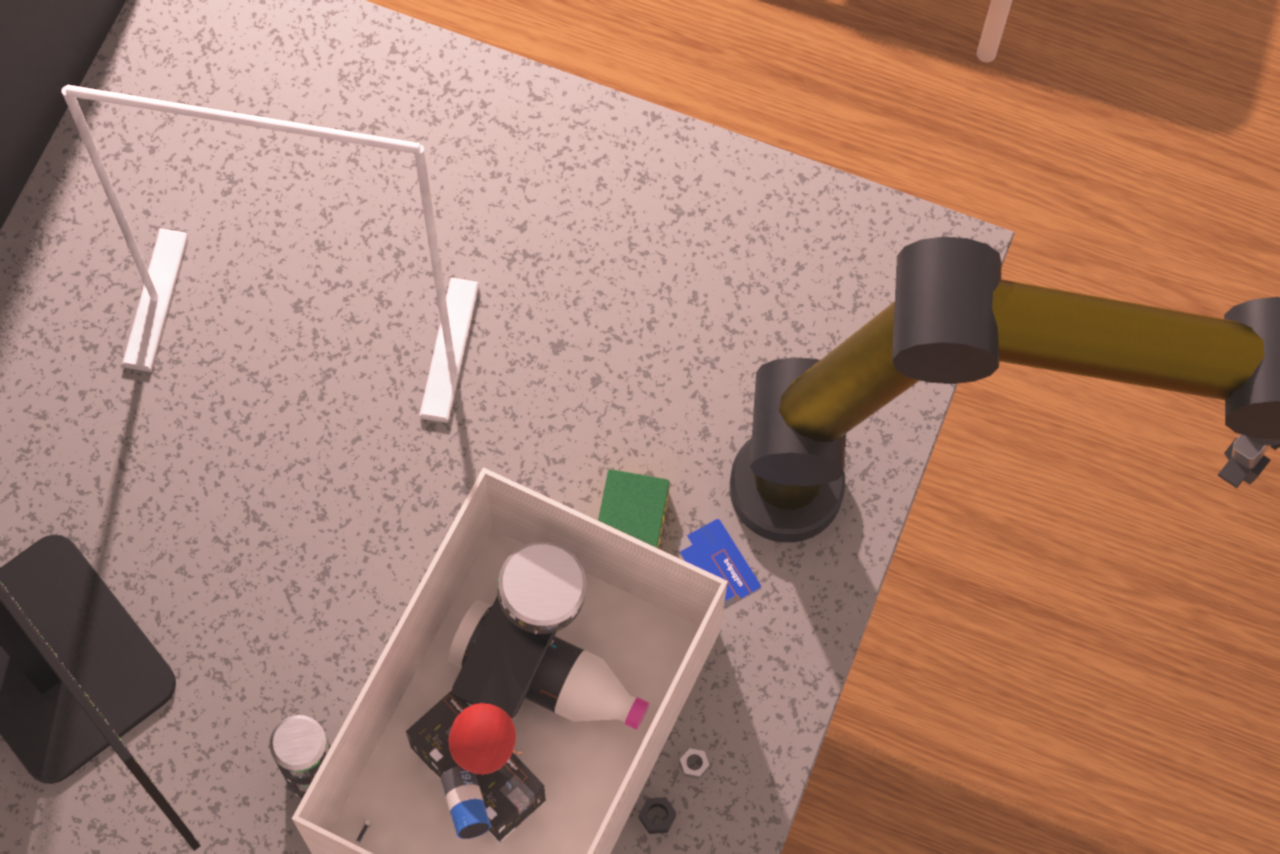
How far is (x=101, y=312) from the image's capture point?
101.26 inches

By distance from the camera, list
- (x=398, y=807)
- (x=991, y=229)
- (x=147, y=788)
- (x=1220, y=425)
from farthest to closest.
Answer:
(x=1220, y=425) → (x=991, y=229) → (x=398, y=807) → (x=147, y=788)

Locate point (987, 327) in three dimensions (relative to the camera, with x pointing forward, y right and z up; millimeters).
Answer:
(2024, 290, 83)

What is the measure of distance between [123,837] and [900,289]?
0.945 metres

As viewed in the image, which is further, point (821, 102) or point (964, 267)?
point (821, 102)

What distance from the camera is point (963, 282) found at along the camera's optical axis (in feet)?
6.649

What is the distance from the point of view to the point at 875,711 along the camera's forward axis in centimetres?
317.1

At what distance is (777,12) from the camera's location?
139.75 inches

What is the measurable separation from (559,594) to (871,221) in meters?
0.584

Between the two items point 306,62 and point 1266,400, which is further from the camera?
point 306,62

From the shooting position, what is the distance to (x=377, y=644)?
2.444 meters

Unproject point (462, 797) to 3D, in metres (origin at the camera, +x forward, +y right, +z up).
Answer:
(2.276, -0.167, -0.348)

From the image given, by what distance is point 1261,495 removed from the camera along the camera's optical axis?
3.287 meters

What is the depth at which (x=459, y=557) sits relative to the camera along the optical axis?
7.838 ft

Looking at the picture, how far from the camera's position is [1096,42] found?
11.609ft

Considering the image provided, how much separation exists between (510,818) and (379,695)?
6.77 inches

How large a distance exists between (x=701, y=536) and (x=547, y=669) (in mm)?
234

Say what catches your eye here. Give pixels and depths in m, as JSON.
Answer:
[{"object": "can", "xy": [299, 751], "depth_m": 2.267}]
